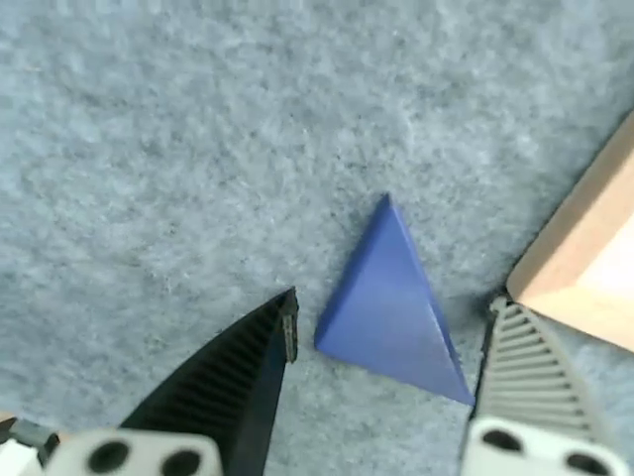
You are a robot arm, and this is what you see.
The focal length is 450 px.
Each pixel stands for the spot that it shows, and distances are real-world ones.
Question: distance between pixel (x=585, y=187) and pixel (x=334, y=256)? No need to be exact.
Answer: That's roughly 6 centimeters.

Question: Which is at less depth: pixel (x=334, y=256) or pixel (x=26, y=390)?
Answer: Pixel (x=334, y=256) is nearer the lens.

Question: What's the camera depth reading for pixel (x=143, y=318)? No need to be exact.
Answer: About 13 centimeters from the camera.

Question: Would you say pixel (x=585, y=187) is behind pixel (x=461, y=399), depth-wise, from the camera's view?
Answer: no

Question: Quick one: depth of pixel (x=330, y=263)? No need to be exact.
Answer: Somewhere near 12 centimeters.

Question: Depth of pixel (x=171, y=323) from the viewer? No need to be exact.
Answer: Maybe 13 centimeters.

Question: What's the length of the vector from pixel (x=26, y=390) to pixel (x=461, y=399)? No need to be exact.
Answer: approx 13 centimeters

